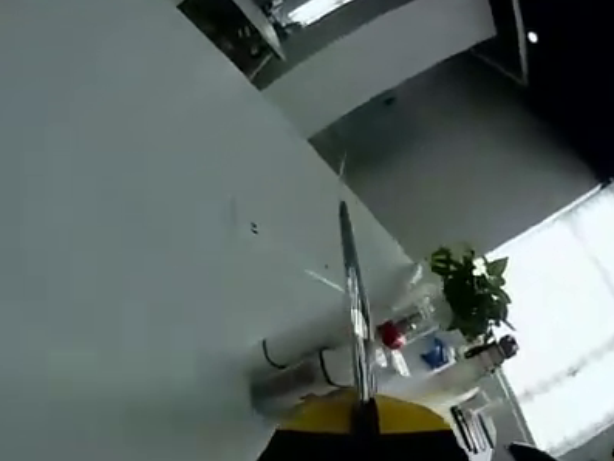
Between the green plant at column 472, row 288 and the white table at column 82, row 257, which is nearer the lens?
white table

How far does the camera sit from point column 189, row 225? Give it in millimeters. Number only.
326

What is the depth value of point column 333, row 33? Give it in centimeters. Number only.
227.5

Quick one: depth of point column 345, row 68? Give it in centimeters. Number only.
240.5

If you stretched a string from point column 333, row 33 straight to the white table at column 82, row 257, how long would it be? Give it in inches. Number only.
104.0

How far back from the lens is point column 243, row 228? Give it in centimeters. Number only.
42.2

